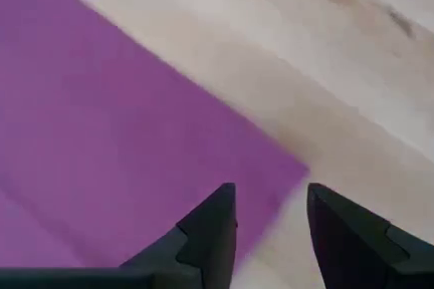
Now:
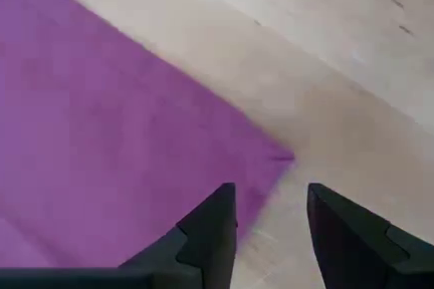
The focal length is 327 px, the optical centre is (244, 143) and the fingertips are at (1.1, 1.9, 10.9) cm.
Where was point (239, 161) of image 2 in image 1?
[257, 170]
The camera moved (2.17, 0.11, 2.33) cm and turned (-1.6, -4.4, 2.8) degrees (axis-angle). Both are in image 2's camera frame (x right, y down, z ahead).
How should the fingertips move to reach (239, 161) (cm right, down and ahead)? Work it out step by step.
Same point in image 1: (257, 170)
Lens distortion: small
Corrected for the turn = (257, 170) rotated by (1.6, 4.4, -2.8) degrees = (283, 160)
Parallax in x = 283 − 239 = 44 px
Pixels from centre = 283 − 244 = 39 px
Depth = (focal length × move right − pixels from centre × move ahead) / parallax = (327 × 2.17 − 39 × 2.33) / 44 = (709.59 − 90.87) / 44 = 618.72 / 44 = 14.1 cm
Right of the camera = (x − centre x) × depth / focal length = (239 − 244) × 14.1 / 327 = -0.2 cm
Down from the camera = (y − centre y) × depth / focal length = (161 − 143) × 14.1 / 327 = 0.8 cm
Offset = (right, down, depth) − fingertips = (-0.2, 0.8, 14.1) − (1.1, 1.9, 10.9) = (-1.3, -1.1, 3.2) cm
Between the fingers? no
